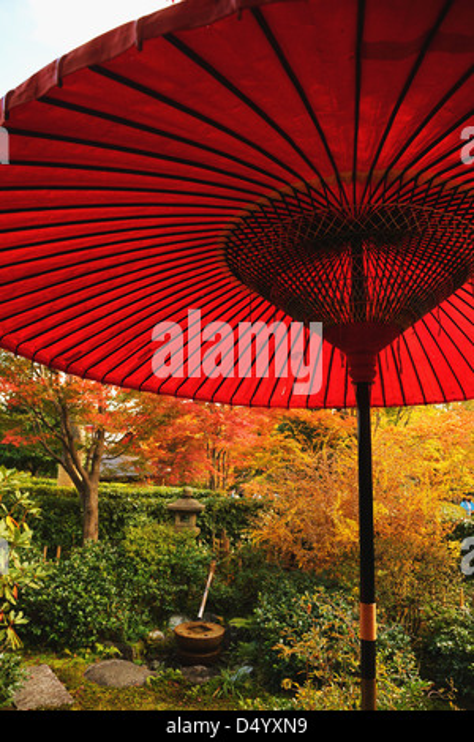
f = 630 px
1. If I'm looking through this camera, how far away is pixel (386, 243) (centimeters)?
225.1 centimeters
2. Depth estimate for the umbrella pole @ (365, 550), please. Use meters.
2.389 meters
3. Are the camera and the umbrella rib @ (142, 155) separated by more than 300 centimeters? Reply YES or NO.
NO
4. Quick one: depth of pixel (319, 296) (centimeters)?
232.0 centimeters
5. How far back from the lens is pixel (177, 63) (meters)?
1.867 meters
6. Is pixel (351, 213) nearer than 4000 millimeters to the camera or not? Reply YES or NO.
YES
